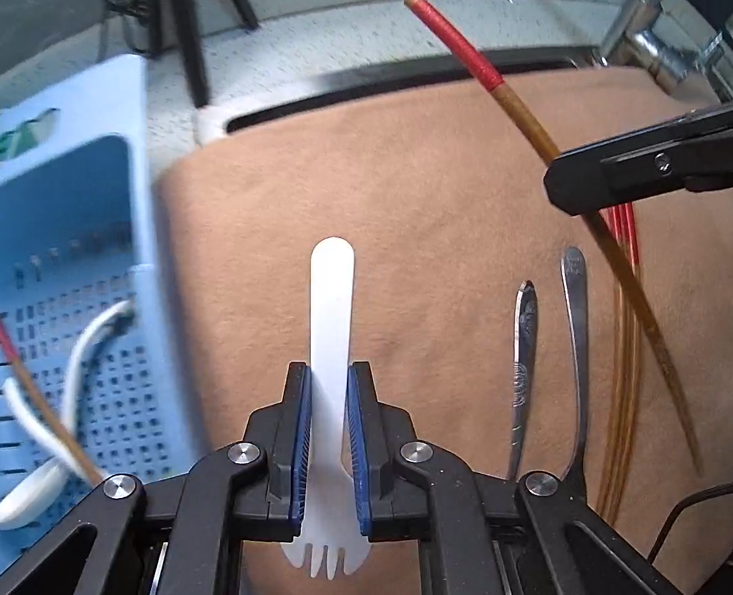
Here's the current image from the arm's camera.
Operator: Determine whether pixel (x=464, y=196) is positioned at a distance of less than 10 cm from the camera. Answer yes or no.
Robot: No
Operator: Determine whether pixel (x=631, y=342) is positioned at a distance of less than 30 cm from the camera. Answer yes or no.
Robot: Yes
Operator: Determine whether pixel (x=572, y=515) is positioned at a distance of less than 2 cm from the camera. Answer yes or no.
Robot: No
Operator: Determine whether pixel (x=429, y=277) is positioned at a distance of less than 30 cm from the camera. Answer yes or no.
Robot: Yes
Operator: Determine whether pixel (x=299, y=227) is positioned at a distance of less than 47 cm from the camera. Answer yes or no.
Robot: Yes
Operator: Determine whether pixel (x=525, y=285) is positioned at a distance of less than 10 cm from the camera. Answer yes or no.
Robot: No
Operator: Let me know the depth of pixel (x=554, y=284). I need it in cm. No need to be exact. Tell me briefly.
Robot: The depth is 20 cm.
